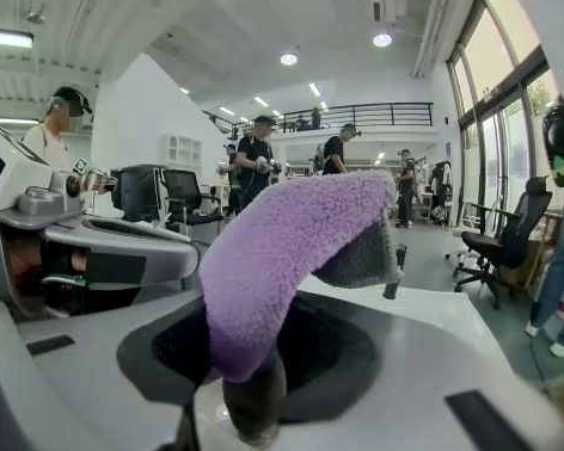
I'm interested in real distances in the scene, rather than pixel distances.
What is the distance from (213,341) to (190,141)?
14.049 ft

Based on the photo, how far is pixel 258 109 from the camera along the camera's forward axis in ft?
17.75

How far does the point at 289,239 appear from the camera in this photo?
0.07m

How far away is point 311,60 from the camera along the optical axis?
3.92 meters

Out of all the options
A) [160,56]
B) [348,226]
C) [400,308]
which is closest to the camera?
[348,226]

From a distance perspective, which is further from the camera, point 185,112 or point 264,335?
point 185,112

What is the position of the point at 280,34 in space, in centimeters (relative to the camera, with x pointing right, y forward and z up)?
(16.4, 306.0, 476.7)

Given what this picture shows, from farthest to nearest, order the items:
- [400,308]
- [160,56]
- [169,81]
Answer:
1. [160,56]
2. [169,81]
3. [400,308]

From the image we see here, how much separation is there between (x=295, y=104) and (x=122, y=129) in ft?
16.89

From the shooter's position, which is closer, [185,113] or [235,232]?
[235,232]

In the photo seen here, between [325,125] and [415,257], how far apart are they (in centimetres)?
458.6

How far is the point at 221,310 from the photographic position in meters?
0.07

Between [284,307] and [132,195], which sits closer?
[284,307]

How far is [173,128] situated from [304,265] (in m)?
4.09

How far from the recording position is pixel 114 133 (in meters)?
1.61

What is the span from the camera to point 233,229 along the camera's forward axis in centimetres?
8.2

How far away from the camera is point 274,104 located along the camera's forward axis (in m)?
5.37

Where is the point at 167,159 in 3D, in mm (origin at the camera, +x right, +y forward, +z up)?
(-2200, 2888, 1253)

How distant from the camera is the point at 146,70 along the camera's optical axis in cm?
197.5

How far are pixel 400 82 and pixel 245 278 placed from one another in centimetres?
652.4

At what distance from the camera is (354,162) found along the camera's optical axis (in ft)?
16.67

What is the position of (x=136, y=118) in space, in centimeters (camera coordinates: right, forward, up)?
(-241.2, 208.3, 175.6)

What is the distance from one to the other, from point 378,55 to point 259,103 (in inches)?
156.28
